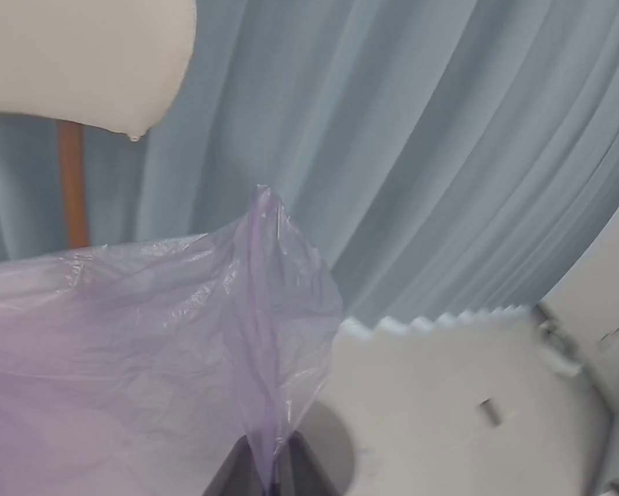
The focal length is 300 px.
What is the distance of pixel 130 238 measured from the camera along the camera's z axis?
0.405 meters

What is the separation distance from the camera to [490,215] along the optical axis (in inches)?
34.33

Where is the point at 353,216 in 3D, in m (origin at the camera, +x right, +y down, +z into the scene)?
(0.083, -0.060, 0.571)

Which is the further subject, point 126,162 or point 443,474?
point 443,474

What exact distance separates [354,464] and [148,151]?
58.5cm

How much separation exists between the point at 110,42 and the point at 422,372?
4.035 feet

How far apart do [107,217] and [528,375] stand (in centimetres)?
198.2

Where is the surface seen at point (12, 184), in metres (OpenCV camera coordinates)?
(-0.368, -0.092, 0.266)

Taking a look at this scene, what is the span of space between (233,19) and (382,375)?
102.6 cm

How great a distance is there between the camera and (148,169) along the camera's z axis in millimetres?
348

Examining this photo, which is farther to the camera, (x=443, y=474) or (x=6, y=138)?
(x=443, y=474)

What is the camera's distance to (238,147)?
43.1 centimetres

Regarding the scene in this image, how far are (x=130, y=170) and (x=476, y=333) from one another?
1677 mm

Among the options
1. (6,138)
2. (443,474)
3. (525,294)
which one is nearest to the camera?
(6,138)

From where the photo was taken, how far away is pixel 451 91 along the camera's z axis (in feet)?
1.783

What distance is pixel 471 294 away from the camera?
1.296 m

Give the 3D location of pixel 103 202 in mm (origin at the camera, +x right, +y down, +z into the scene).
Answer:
(-290, -71, 366)

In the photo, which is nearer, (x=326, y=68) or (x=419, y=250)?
(x=326, y=68)

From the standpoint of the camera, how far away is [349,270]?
79.0cm

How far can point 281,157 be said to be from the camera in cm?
42.7

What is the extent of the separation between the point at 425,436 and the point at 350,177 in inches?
32.82

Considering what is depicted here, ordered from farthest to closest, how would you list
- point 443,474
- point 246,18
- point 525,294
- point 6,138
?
point 525,294
point 443,474
point 246,18
point 6,138

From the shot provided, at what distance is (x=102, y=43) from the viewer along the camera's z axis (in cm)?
14.2
